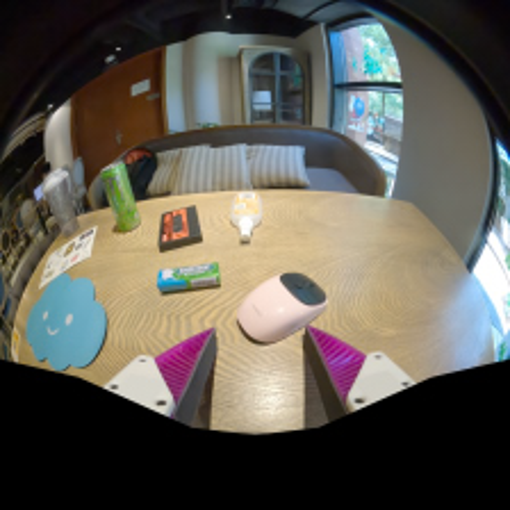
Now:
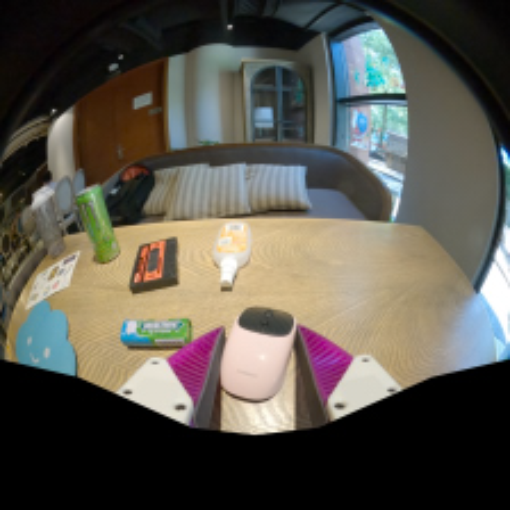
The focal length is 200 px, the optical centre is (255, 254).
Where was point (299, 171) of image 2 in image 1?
[297, 152]
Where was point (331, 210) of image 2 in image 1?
[328, 188]
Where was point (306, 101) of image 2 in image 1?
[303, 85]
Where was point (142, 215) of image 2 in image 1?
[147, 194]
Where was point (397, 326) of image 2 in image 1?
[385, 273]
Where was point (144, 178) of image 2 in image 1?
[147, 160]
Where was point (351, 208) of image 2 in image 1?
[347, 184]
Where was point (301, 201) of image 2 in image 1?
[300, 178]
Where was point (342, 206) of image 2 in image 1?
[338, 182]
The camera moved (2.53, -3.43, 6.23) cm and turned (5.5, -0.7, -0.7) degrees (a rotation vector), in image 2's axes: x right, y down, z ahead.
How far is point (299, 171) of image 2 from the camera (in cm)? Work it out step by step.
In image 1: (297, 152)
Lens distortion: too large to triangulate
Depth ≈ 112.0 cm
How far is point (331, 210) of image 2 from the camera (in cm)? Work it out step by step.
In image 1: (328, 188)
Lens distortion: too large to triangulate
Depth ≈ 95.5 cm
